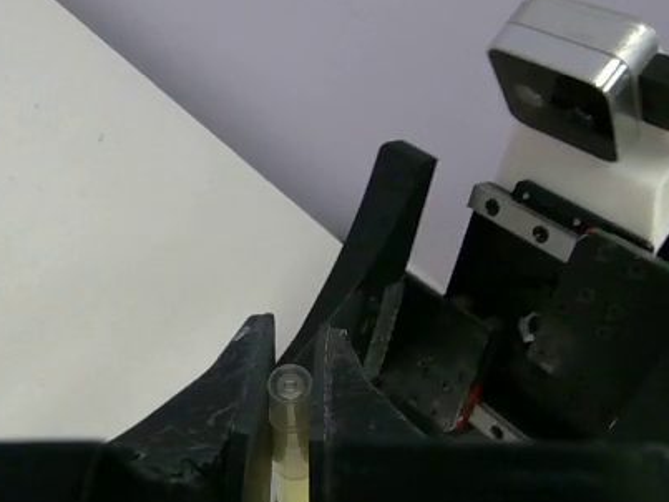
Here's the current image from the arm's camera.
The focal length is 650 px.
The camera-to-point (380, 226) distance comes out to 9.2 inches.
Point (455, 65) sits 25.6 inches from the camera.
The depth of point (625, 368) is 8.0 inches.
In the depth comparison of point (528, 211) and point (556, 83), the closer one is point (556, 83).
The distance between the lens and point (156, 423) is 3.4 inches.
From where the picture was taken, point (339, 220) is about 31.3 inches away.
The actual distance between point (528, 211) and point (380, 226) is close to 2.0 inches.
